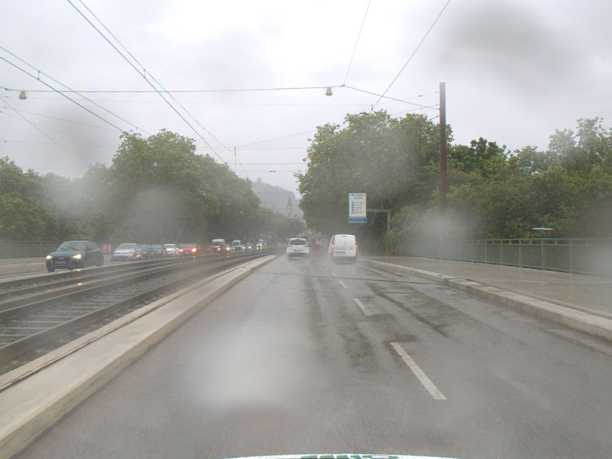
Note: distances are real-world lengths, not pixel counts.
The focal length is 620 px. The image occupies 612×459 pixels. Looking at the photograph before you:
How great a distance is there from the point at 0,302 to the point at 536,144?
52442 mm

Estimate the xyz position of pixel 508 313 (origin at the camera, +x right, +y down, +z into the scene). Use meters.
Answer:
(3.84, 1.52, 11.67)

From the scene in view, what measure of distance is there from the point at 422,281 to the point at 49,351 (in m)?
14.1

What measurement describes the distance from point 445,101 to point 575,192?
13992 mm

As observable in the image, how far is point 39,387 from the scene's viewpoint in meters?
5.32

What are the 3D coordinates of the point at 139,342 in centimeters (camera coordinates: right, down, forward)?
(-200, 130, 747)

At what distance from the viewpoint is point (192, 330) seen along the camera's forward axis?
31.0ft

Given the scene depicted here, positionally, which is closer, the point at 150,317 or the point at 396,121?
the point at 150,317

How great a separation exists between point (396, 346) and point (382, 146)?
58.4 meters

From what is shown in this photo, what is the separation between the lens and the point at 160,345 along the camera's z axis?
8125 millimetres

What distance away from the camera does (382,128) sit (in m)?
69.3

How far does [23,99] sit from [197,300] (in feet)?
68.6

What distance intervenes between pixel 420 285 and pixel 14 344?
41.5ft

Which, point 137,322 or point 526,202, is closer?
point 137,322

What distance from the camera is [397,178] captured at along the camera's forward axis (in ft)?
215

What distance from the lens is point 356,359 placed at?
23.9 ft

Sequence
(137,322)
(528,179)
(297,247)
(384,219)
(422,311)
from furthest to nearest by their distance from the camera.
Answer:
1. (384,219)
2. (528,179)
3. (297,247)
4. (422,311)
5. (137,322)

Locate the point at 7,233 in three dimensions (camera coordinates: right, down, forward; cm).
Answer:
(-2662, 32, 5559)

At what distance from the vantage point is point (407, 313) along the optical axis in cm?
1155

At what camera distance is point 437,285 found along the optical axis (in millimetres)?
18524

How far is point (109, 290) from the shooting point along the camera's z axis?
15.3m

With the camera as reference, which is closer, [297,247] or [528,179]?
[297,247]

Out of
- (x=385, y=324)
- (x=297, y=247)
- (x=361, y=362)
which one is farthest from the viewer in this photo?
(x=297, y=247)
